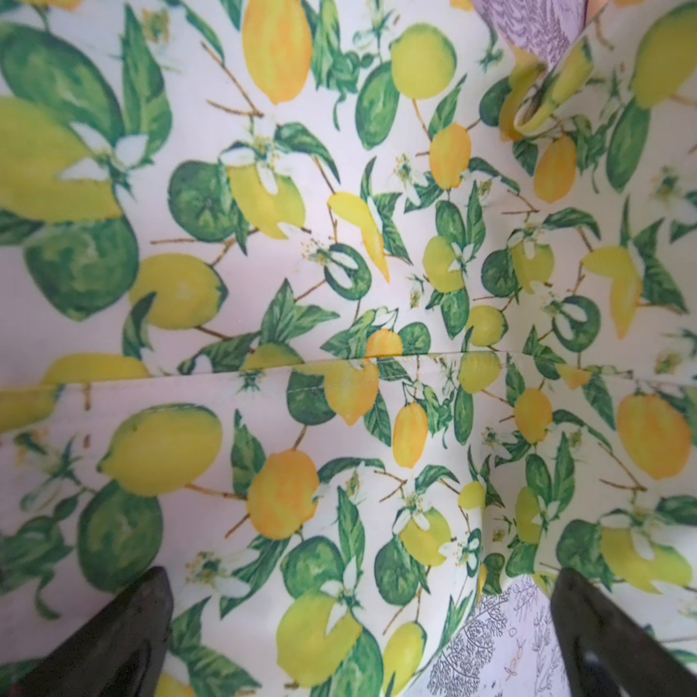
Still short of the lemon-print skirt after the jaws advance 100 mm straight ahead?
(1) No (2) Yes
Answer:
1
Relative to the gripper, how far over to the left or right is the lemon-print skirt (mm)? Roughly is fine.
Answer:
Left by 4 mm.
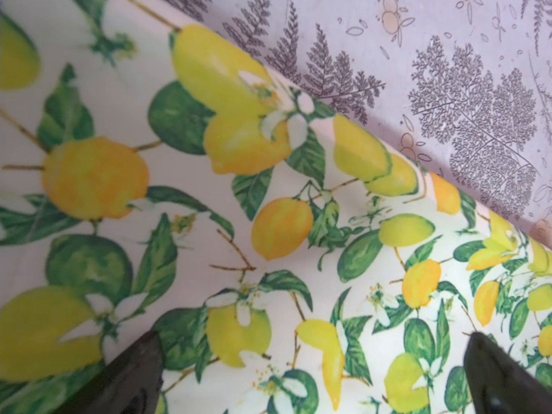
Still short of the lemon-print skirt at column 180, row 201 after the jaws advance 10 mm straight ahead?
(1) Yes (2) No
Answer:
1
Relative to the gripper, how far over to the left or right is the lemon-print skirt?
(1) right by 44 mm (2) left by 44 mm
Answer:
2
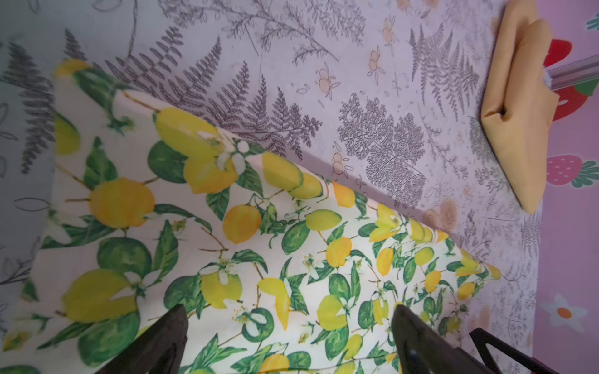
Still short of the lemon-print skirt after the jaws advance 10 mm straight ahead?
(1) Yes (2) No
Answer:
1
Relative to the gripper, how far over to the left or right is the lemon-print skirt?
(1) right by 52 mm (2) left by 52 mm
Answer:
2
